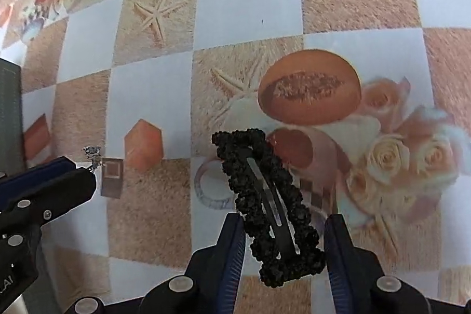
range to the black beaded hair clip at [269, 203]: 4.9 in
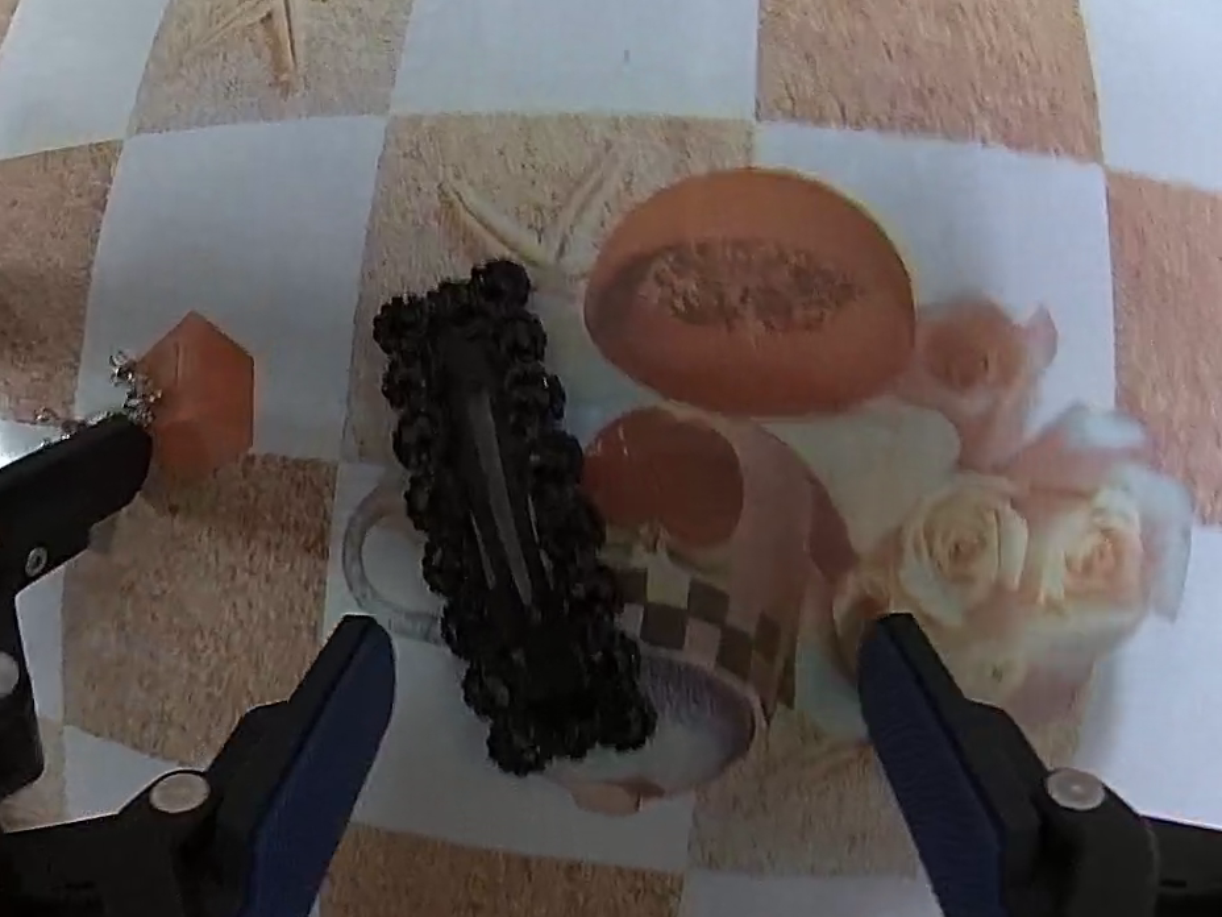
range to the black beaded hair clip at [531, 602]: 4.8 in
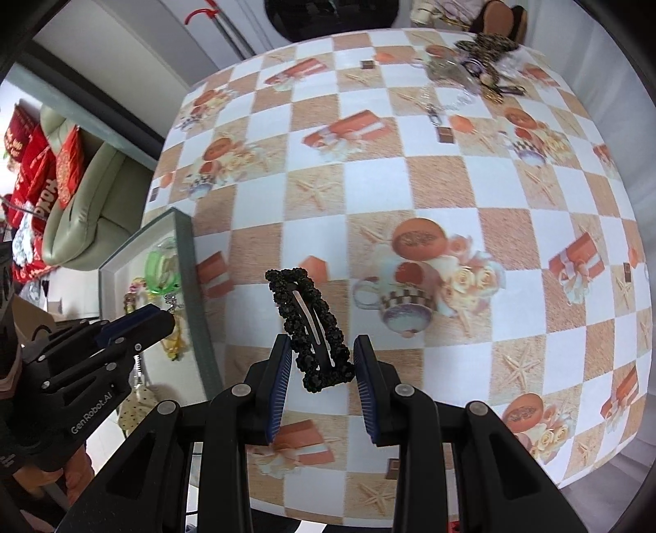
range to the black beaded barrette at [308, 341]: 5.1 in
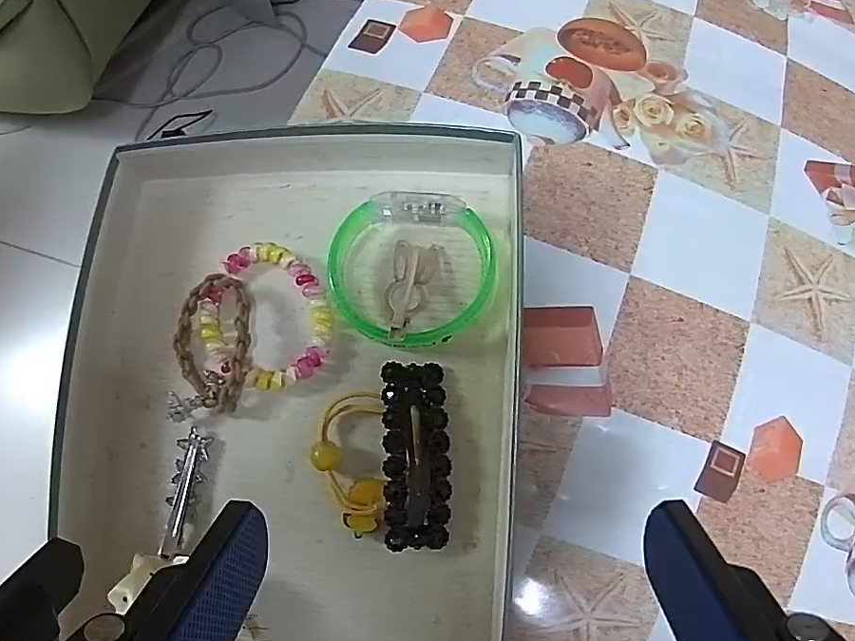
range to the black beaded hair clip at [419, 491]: 9.6 in
